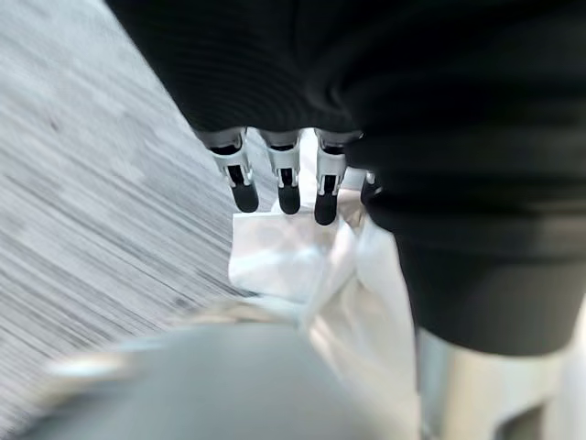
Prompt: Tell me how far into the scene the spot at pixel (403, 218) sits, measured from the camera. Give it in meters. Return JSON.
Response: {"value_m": 0.070}

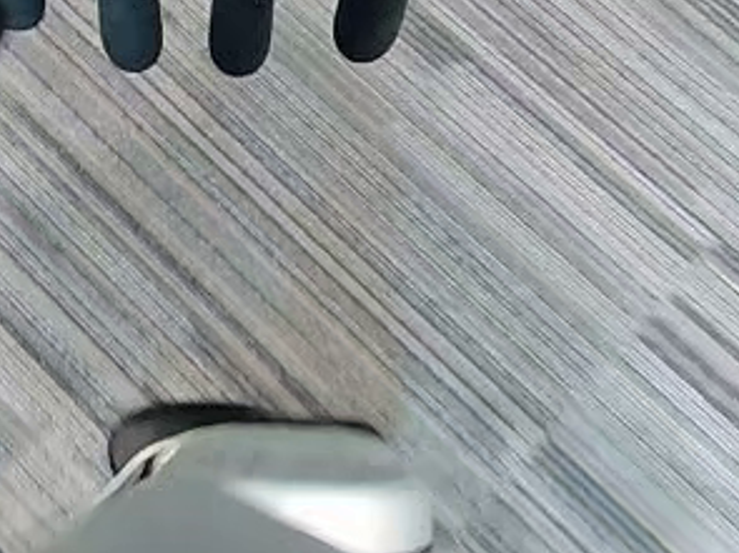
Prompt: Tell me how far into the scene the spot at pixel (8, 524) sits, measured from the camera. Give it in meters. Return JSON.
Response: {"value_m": 0.472}

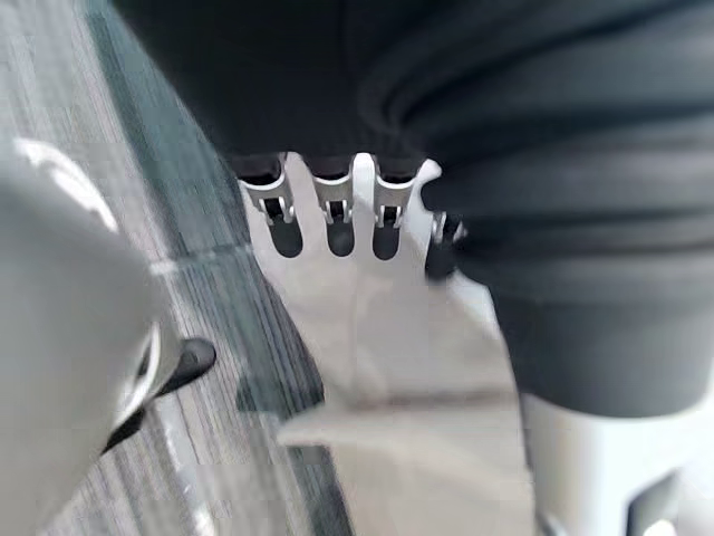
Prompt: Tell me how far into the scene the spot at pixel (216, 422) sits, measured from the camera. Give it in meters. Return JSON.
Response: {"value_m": 0.508}

